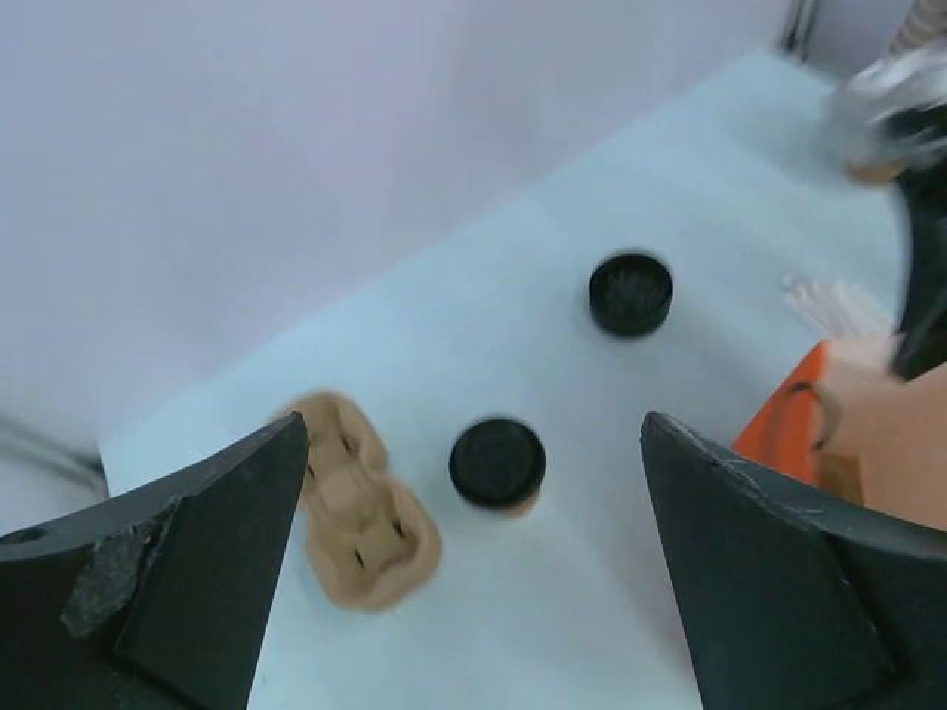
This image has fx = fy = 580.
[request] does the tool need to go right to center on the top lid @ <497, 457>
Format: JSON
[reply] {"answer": true}
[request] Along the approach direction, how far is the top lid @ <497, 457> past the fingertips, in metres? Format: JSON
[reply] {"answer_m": 0.180}
